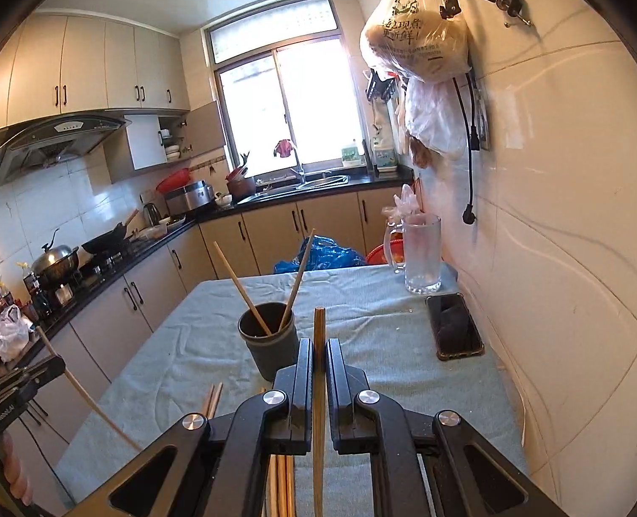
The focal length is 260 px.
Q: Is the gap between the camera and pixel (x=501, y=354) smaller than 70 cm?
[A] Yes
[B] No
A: A
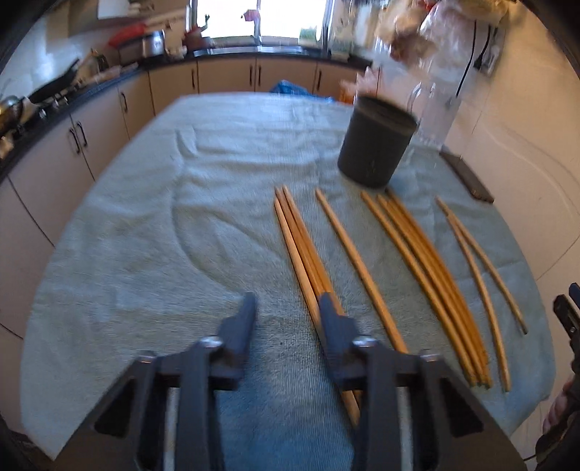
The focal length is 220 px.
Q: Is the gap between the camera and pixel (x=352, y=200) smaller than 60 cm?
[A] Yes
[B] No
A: A
